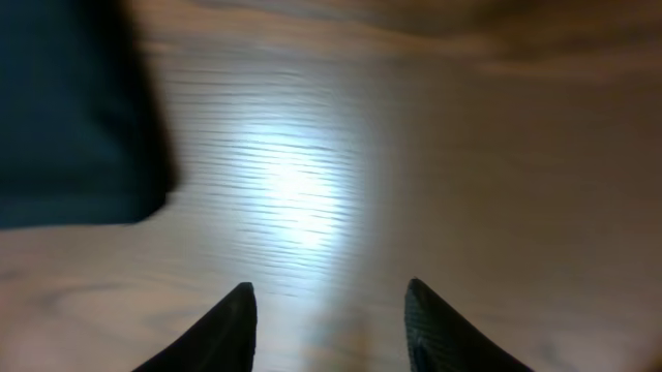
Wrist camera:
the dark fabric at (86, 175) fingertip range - 0.19 m
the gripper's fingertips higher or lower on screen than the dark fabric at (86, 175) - lower
